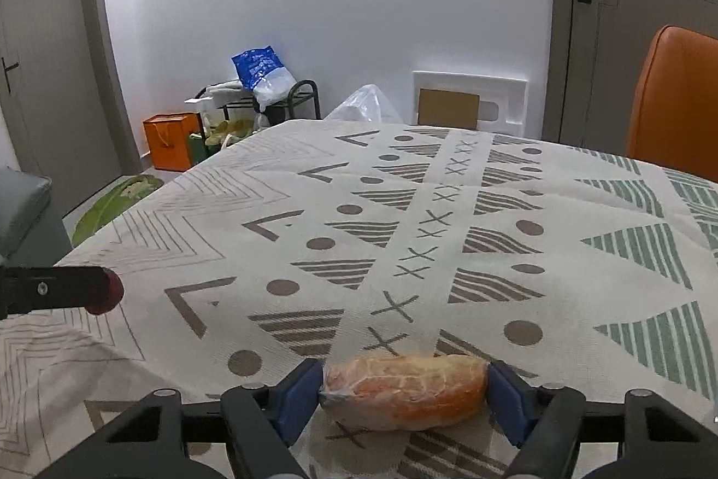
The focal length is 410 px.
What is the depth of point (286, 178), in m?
0.330
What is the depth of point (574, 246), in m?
0.237
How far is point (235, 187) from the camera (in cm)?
32.6
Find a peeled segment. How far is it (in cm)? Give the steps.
Pixel: (413, 392)
Endpoints: (321, 393), (484, 393)
Size in pixels = 484 - 321 = 163 px
Actual size: about 5.3 cm
Depth = focal length * actual size / size in pixels = 410 * 5.3 / 163 = 13.3 cm
